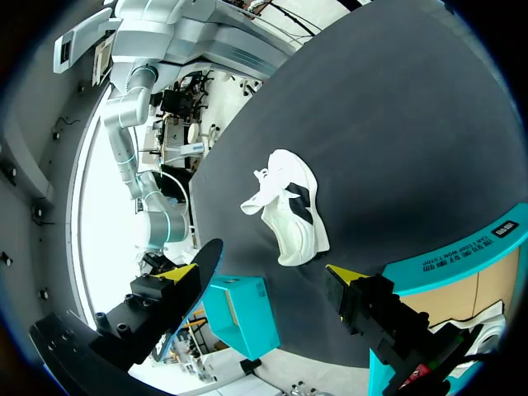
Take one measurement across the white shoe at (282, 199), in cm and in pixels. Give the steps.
True size ≈ 23.7 cm
Endpoints: (262, 170), (319, 251)
Size in pixels = √((319 − 262)² + (251 − 170)²) = 99 px
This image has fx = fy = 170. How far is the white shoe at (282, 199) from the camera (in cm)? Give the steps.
Depth = focal length × true size ÷ size in pixels = 170 × 23.7 ÷ 99 = 40.7 cm
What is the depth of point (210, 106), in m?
2.840
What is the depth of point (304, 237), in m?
0.343
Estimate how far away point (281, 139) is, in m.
0.488
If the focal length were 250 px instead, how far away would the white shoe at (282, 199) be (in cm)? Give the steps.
Depth = focal length × true size ÷ size in pixels = 250 × 23.7 ÷ 99 = 59.8 cm
